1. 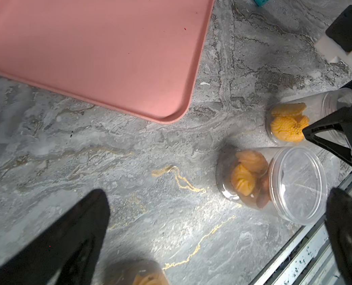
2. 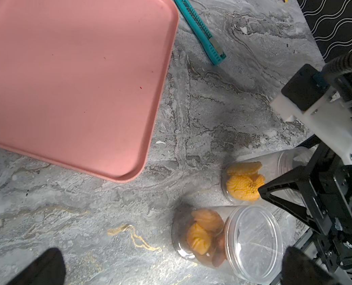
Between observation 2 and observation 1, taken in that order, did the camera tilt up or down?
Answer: down
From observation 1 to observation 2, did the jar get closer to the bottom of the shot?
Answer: yes
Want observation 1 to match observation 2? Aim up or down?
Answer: up
